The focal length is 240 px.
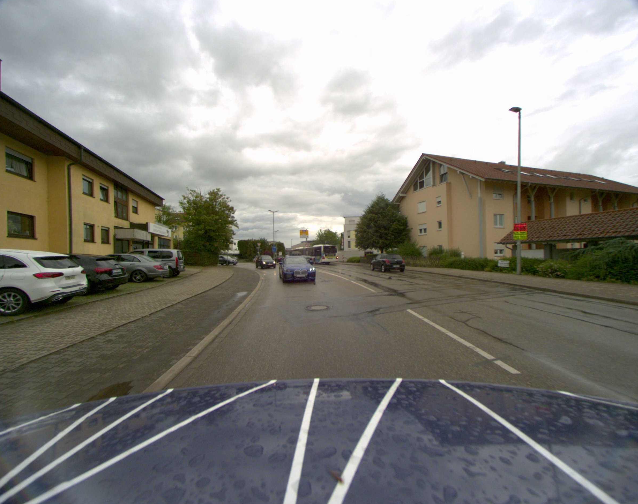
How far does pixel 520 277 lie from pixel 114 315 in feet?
56.2

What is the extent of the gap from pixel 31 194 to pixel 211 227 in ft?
61.4

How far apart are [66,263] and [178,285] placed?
629 cm

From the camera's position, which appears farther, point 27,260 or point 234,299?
point 234,299

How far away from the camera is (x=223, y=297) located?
9753mm

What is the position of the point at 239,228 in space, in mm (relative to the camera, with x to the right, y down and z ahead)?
(-11981, -3540, 36640)

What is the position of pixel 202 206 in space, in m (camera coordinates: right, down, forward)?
(-14.73, -5.70, 30.93)

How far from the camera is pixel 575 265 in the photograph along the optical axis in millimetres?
12486

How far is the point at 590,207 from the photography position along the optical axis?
28.4 m

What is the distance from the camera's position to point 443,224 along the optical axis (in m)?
27.4

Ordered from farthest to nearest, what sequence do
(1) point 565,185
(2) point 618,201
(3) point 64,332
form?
(2) point 618,201 → (1) point 565,185 → (3) point 64,332

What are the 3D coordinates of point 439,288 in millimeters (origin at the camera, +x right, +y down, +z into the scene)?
(5291, 1579, 10694)

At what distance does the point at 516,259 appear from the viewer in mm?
15261

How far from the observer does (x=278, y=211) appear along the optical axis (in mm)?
41584

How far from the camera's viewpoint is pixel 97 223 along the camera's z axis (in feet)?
50.1

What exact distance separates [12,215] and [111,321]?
400 inches

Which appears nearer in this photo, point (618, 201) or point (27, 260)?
point (27, 260)

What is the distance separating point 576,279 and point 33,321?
19.1 meters

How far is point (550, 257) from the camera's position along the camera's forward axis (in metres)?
14.4

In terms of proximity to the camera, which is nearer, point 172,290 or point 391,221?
point 172,290

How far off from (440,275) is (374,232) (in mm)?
16140

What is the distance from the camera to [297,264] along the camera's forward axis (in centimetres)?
1548

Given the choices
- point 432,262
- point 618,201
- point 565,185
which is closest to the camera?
point 432,262
